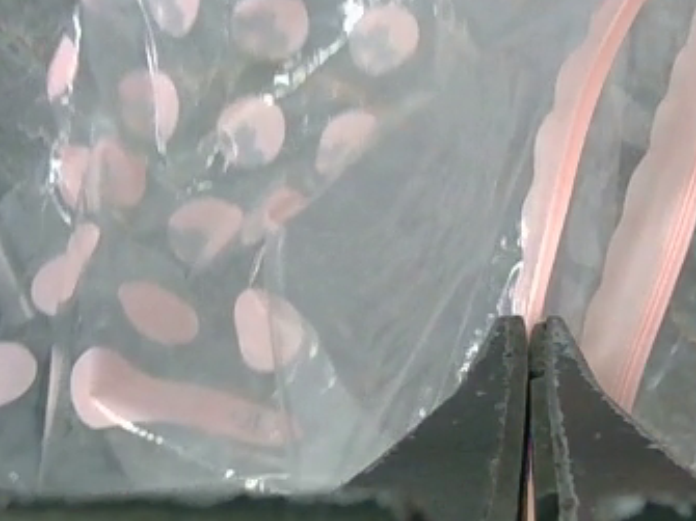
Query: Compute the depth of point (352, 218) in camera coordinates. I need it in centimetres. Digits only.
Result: 38.9
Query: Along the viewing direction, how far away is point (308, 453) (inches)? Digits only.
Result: 13.4
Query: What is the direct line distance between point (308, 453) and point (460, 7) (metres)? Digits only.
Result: 0.213
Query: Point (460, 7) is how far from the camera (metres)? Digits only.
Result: 0.415
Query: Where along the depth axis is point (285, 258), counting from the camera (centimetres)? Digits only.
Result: 38.6
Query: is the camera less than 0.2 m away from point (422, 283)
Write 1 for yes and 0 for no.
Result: 0
